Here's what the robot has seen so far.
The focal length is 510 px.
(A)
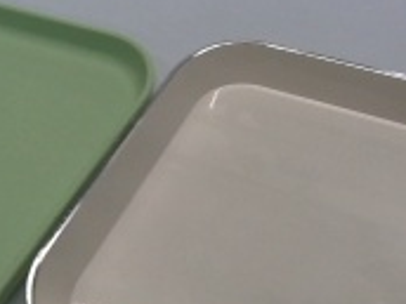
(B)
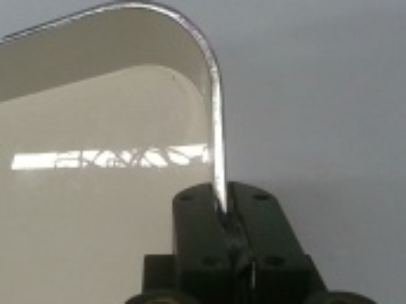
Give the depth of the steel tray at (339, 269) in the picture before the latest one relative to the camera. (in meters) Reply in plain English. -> 0.170 meters from the camera.
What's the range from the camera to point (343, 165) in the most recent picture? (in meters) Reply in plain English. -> Point (343, 165) in the most recent picture sits about 0.159 meters away.
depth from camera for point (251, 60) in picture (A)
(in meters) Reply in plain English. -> That's 0.224 meters.
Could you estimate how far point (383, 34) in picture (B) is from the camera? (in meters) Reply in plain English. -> Looks like 0.176 meters.
